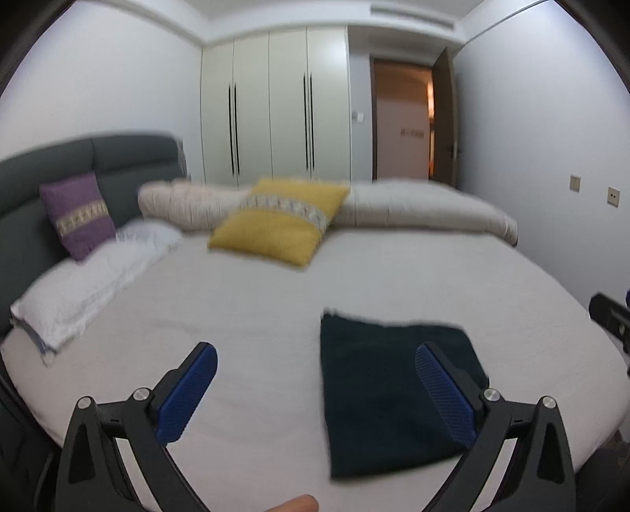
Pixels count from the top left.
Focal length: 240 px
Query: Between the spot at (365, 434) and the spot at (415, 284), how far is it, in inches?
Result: 15.8 inches
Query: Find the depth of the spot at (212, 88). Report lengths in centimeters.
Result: 165.2 centimeters
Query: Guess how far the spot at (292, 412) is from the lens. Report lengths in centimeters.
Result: 29.0 centimeters
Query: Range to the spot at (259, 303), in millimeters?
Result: 521 millimeters
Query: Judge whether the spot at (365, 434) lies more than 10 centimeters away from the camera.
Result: yes
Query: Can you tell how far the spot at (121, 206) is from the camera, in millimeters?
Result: 988 millimeters
